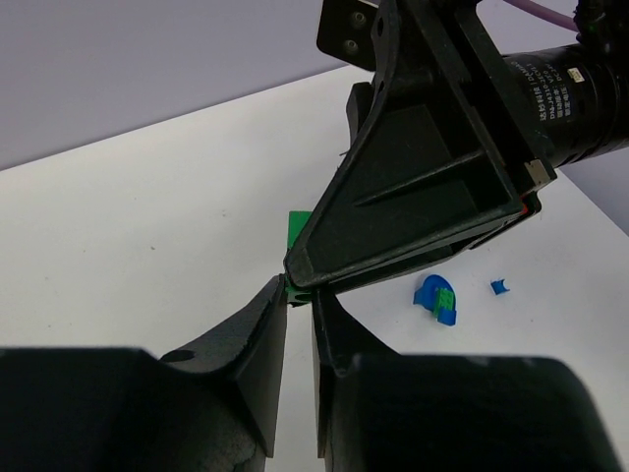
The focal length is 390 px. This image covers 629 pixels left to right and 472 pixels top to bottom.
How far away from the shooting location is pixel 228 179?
44.3cm

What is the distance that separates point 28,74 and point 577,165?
29.65 inches

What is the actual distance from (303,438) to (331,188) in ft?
0.911

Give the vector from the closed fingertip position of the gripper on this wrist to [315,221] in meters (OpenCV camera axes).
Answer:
(0.007, -0.023, -0.016)

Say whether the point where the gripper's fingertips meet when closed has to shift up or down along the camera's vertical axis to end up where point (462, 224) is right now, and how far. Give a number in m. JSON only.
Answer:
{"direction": "up", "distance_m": 0.022}

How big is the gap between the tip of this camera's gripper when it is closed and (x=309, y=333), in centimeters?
24.6

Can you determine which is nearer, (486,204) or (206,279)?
(486,204)

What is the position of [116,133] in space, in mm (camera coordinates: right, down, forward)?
(-222, -118, 430)

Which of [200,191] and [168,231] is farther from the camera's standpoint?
[200,191]

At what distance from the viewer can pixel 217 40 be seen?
1.367 feet

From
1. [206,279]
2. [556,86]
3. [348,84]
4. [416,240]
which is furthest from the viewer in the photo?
[348,84]

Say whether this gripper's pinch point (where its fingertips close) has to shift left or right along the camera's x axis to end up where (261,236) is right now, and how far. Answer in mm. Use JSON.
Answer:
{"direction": "left", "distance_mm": 50}

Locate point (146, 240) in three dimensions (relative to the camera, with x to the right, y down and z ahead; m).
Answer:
(-0.166, 0.002, 0.382)

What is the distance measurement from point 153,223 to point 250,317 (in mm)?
328

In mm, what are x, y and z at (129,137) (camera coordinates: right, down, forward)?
(-209, -115, 434)

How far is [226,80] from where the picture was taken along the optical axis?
0.473 meters

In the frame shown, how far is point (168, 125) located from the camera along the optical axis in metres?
0.456

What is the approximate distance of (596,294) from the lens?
517 mm

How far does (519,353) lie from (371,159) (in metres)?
0.403

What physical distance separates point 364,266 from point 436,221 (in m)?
0.030

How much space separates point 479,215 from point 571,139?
0.073 metres

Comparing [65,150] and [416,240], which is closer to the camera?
[416,240]

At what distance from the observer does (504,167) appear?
137mm

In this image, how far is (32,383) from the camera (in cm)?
3.2

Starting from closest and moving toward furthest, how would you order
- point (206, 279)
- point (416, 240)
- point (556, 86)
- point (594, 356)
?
point (416, 240), point (556, 86), point (206, 279), point (594, 356)

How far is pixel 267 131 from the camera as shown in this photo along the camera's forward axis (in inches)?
19.47

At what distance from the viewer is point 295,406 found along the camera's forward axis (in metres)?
0.346
